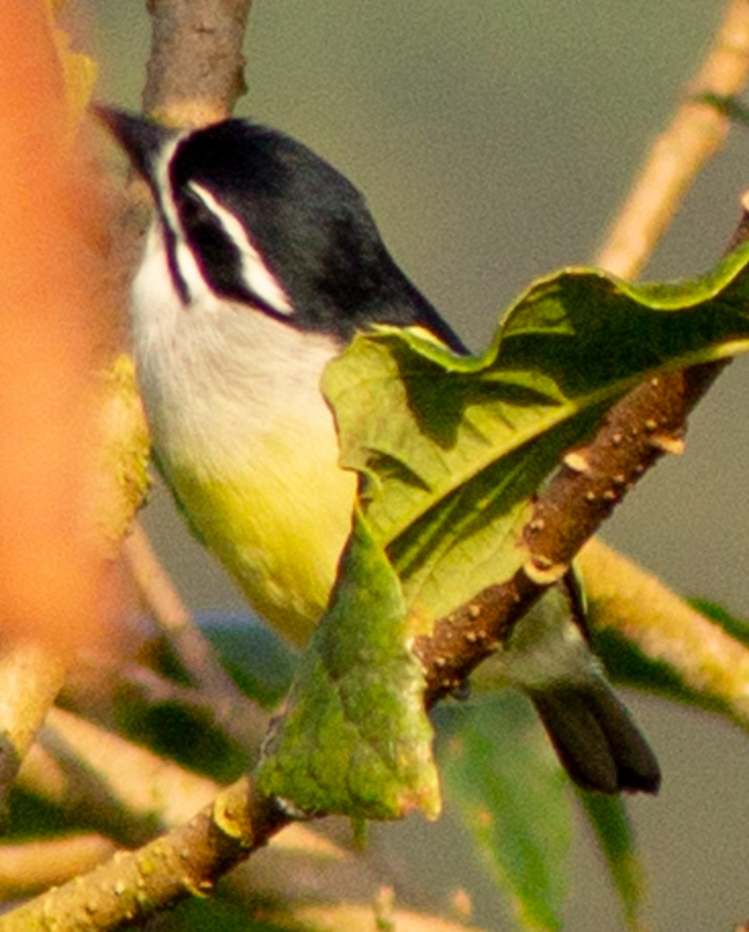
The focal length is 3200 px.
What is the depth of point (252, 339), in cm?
36.0
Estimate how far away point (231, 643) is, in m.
0.33
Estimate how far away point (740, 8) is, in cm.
29.3
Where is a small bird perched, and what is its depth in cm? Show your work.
Position in the image: (270, 415)
Edges: (102, 107), (587, 787)
Span in pixels = √((587 − 102)² + (787 − 107)²) = 835 px
Real span ≈ 9.2 cm
Distance = focal length × real span / span in pixels = 3200 × 9.2 / 835 = 35.3 cm
